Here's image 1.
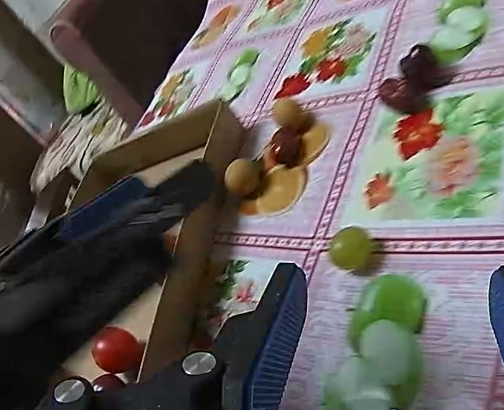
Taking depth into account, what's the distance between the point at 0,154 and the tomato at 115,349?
3205 millimetres

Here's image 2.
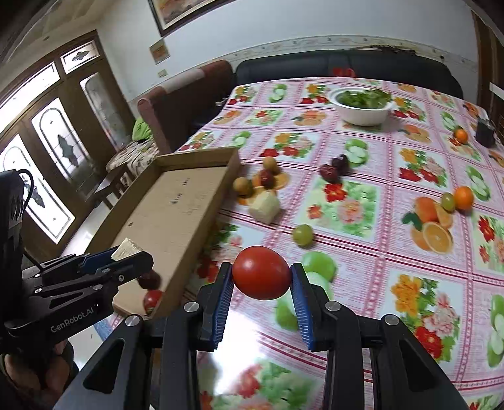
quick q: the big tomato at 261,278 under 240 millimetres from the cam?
Yep

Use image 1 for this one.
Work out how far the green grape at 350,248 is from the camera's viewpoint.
232 millimetres

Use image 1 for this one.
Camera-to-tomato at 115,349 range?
293 millimetres

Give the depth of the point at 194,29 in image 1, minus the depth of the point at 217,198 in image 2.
1297 millimetres

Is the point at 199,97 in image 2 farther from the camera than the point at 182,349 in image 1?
Yep

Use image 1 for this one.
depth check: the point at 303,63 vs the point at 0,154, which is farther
The point at 0,154

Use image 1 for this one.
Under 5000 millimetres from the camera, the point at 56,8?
Yep

